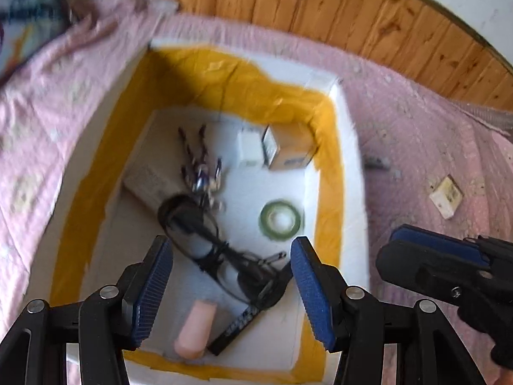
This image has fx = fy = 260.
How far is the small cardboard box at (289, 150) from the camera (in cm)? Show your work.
Physical span ≈ 5.7 cm
Opposite edges: (286, 123), (292, 168)
Apparent span = √((292 - 286)² + (168 - 123)²) = 45 px
Distance from the camera = focal length × physical span / apparent span = 260 × 5.7 / 45 = 32.9 cm
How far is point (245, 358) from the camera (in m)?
0.211
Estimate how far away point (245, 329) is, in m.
0.228
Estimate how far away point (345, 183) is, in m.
0.218
